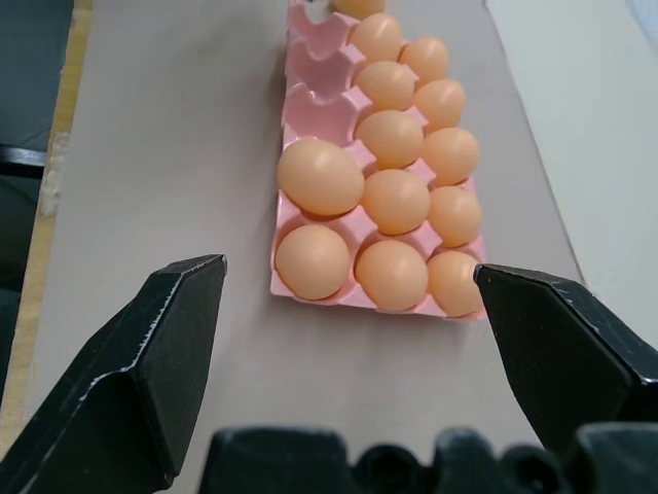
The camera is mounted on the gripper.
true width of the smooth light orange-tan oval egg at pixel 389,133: 3.6 centimetres
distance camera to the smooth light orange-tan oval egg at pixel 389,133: 24.9 centimetres
